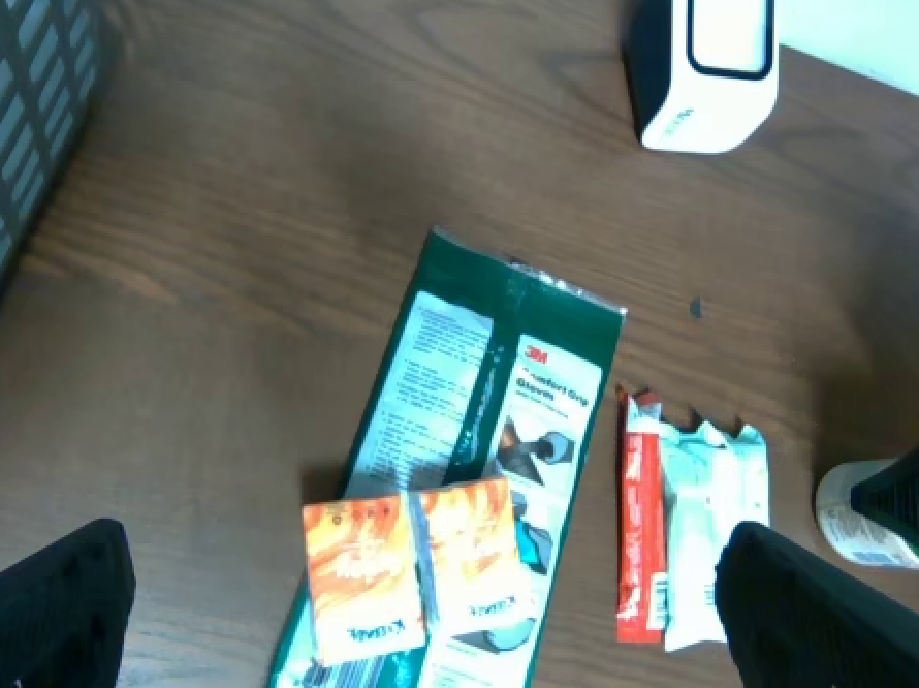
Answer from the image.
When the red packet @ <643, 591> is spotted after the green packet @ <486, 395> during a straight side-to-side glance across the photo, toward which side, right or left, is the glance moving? right
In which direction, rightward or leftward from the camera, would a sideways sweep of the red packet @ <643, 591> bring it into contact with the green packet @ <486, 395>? leftward
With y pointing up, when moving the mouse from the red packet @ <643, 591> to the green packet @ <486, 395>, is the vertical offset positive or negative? positive
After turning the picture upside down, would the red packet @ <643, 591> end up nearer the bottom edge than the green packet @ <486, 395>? no
